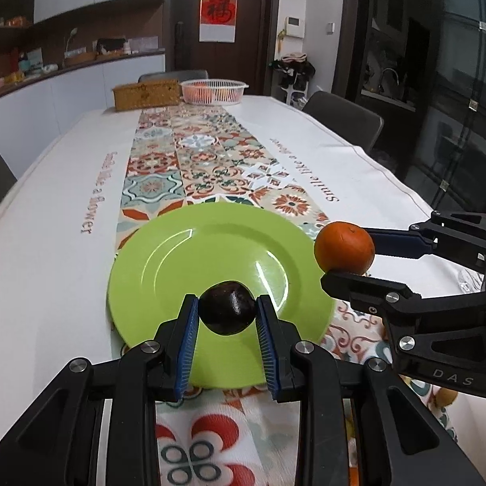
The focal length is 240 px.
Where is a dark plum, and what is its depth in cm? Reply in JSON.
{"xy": [227, 313], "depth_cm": 10.7}
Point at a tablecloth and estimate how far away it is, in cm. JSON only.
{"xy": [43, 248], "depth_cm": 26.4}
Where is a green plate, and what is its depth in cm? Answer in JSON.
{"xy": [166, 264], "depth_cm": 24.8}
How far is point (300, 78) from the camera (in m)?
1.660
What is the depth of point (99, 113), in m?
0.780
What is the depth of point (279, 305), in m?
0.220
